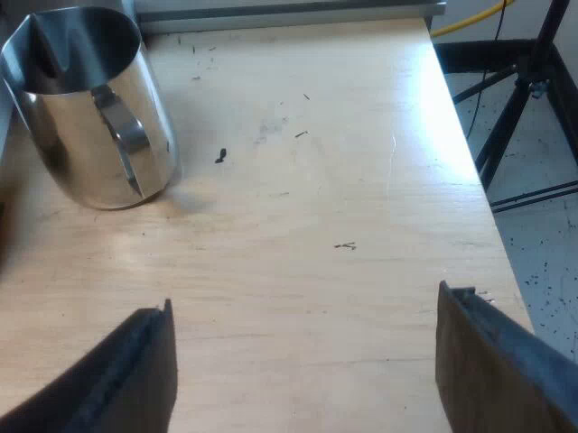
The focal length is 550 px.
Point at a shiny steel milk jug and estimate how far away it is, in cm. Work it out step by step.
Location: (90, 109)
Opposite edges: (27, 129), (155, 85)
Size in pixels = √((155 - 27)² + (129 - 85)²) = 135 px
Real size ≈ 7.0 cm
Distance from the camera = focal length × real size / size in pixels = 550 × 7.0 / 135 = 28.5 cm
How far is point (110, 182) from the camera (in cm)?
31.5
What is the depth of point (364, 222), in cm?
33.0
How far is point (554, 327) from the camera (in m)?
1.068
